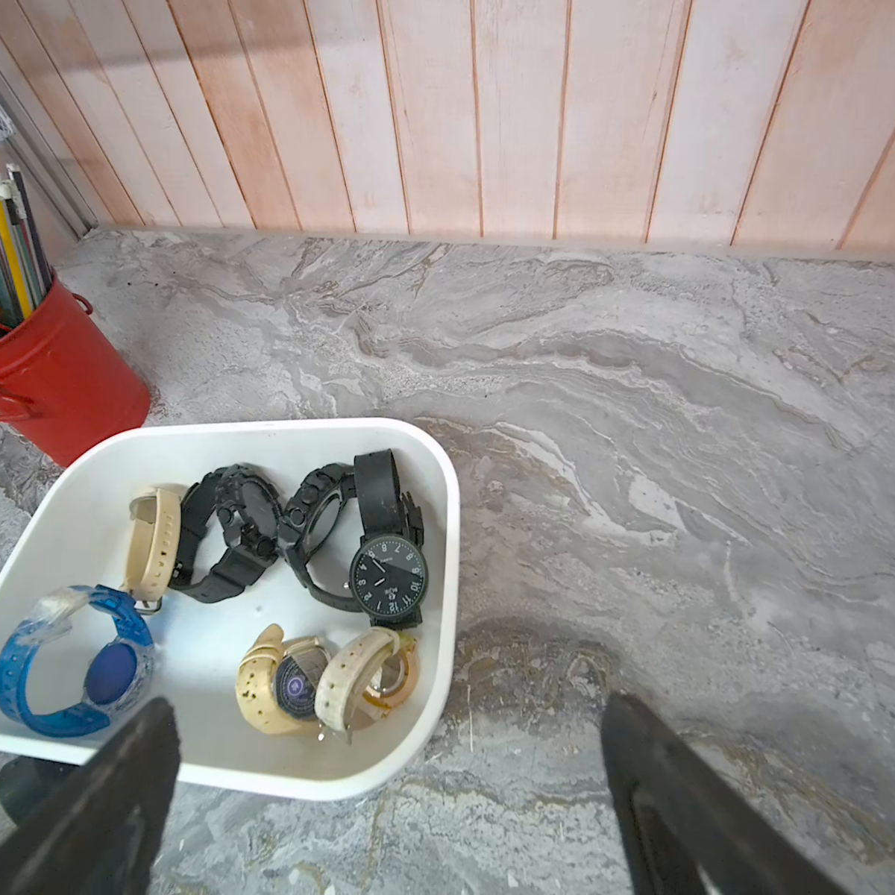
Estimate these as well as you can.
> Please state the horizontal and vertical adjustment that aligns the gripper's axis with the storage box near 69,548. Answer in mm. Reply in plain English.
In the gripper's frame, pointing the fingers straight at the storage box near 69,548 calls for a shift of 198 millimeters left and 100 millimeters down.
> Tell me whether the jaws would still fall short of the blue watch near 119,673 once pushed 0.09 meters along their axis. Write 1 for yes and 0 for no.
1
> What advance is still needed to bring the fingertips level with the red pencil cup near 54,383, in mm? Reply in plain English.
Along the tool axis, the red pencil cup near 54,383 sits beyond the tool tip by 267 millimeters.
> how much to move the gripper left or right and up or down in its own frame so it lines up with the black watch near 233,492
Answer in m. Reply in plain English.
The alignment correction needed for the black watch near 233,492 in the gripper's own frame is 0.095 meters left and 0.065 meters down.
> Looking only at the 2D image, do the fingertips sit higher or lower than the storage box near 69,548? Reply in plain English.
In the 2D image, the fingertips appear lower than the storage box near 69,548.
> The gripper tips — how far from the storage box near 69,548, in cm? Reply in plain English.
The straight-line distance between the gripper tips and the storage box near 69,548 is 28.4 centimeters.
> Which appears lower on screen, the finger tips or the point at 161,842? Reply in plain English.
The point at 161,842 is lower in the picture.
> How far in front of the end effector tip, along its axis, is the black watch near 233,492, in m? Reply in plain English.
Along where the gripper points, the separation between its tips and the black watch near 233,492 is 0.181 meters.
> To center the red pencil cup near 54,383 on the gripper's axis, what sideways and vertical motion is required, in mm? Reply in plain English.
The alignment correction needed for the red pencil cup near 54,383 in gripper coordinates is 242 millimeters left and 36 millimeters down.
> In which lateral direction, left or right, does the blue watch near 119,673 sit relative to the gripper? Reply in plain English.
From the hand's current position, the blue watch near 119,673 is to the left.
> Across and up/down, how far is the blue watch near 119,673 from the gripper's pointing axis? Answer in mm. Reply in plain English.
In the tool frame, pointing the fingers straight at the blue watch near 119,673 calls for a shift of 155 millimeters left and 144 millimeters down.
